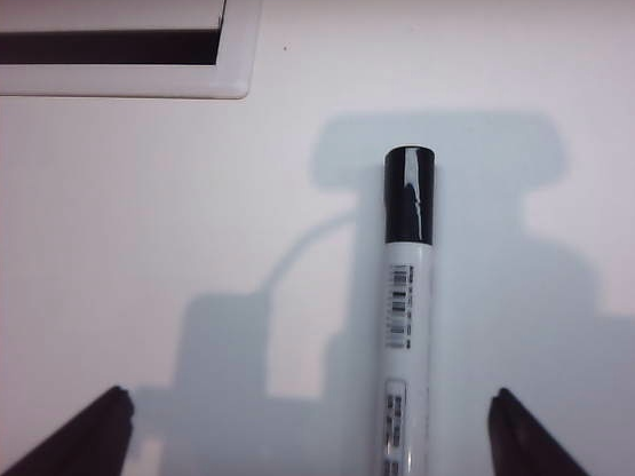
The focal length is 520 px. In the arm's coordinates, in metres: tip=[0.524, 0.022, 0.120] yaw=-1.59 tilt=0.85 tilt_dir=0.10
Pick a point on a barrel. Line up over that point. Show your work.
Barrel: pixel (402, 323)
Going straight down, the gripper lands at: (368, 390)
Gap right in the picture: about 0.012 m
Gap up in the picture: about 0.019 m
Picture right, in the arm's axes = (cos(yaw), sin(yaw)) = (cos(-1.59), sin(-1.59)) = (-0.019, -1.000)
Picture up, in the arm's axes = (-sin(yaw), cos(yaw)) = (1.000, -0.019)
Move = gap right * picture right + gap up * picture up = 0.012 * (-0.019, -1.000) + 0.019 * (1.000, -0.019) = (0.019, -0.012) m
Goal = tip + move = (0.524, 0.022) + (0.019, -0.012) = (0.543, 0.010) m
Distance to move = sqrt(0.019^2 + (-0.012)^2) = 0.022 m
Lined up before the move (within 0.02 m)? 0.022 >= 0.02, so no
